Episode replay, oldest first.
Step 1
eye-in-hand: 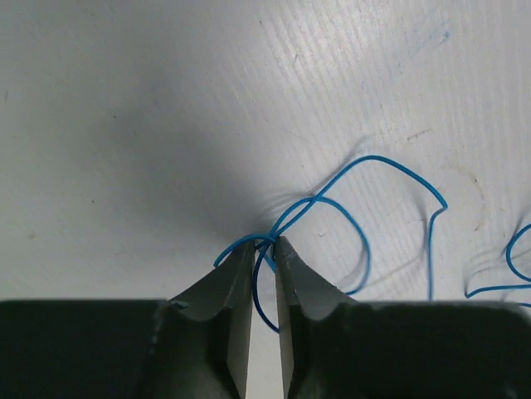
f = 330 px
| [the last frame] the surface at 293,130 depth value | 5 inches. |
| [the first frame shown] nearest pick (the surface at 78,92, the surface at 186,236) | The surface at 78,92. |
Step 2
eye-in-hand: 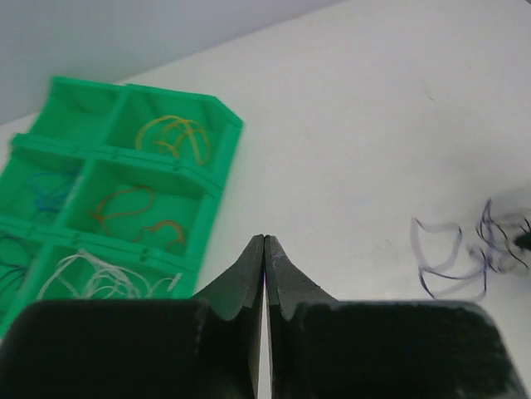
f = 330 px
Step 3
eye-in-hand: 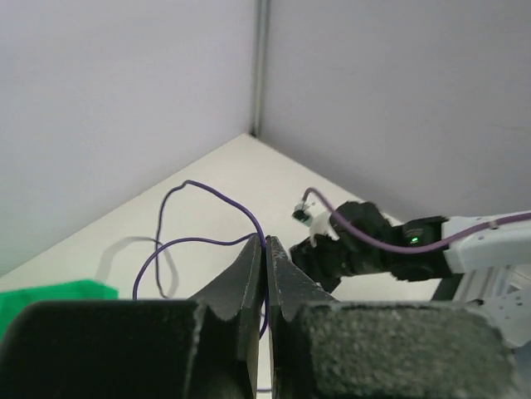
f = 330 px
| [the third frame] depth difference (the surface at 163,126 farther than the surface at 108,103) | 6 inches. |
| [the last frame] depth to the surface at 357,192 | 38 inches. |
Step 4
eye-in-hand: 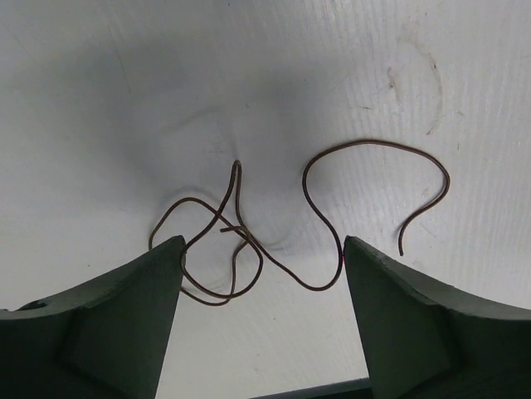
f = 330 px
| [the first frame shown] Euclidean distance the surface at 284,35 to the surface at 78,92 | 3 inches. |
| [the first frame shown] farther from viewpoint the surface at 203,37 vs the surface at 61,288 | The surface at 61,288. |
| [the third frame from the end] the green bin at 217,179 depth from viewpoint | 18 inches. |
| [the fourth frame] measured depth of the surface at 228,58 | 5 inches. |
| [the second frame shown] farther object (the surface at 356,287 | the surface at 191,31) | The surface at 191,31. |
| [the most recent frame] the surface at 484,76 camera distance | 5 inches. |
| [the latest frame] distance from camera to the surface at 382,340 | 4 inches. |
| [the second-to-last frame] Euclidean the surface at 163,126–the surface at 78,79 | 9 inches. |
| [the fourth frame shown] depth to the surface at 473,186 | 6 inches. |
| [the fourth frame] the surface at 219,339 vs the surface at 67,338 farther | The surface at 219,339. |
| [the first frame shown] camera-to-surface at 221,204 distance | 5 inches. |
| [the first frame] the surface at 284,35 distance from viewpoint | 4 inches. |
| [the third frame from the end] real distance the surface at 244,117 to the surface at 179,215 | 8 inches. |
